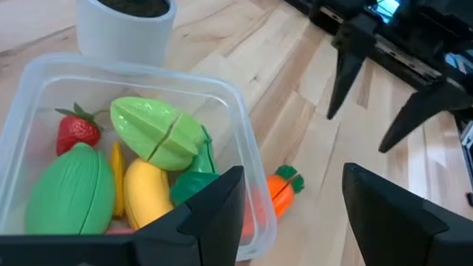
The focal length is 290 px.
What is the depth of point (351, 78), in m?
0.247
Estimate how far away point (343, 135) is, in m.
0.441
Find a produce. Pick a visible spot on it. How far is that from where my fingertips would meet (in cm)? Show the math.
Where the fingertips would meet: pixel (292, 177), depth ~ 11.0 cm
Produce: pixel (144, 174), depth ~ 22.8 cm
Forward = object depth - fingertip depth = 22.8 - 11.0 = 11.8 cm
Right of the fingertips ~ -10.4 cm
Down from the fingertips ~ 1.9 cm
Total distance = sqrt(forward**2 + right**2 + down**2) = sqrt(11.8**2 + (-10.4)**2 + 1.9**2) = 15.8 cm
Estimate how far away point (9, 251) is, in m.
0.035
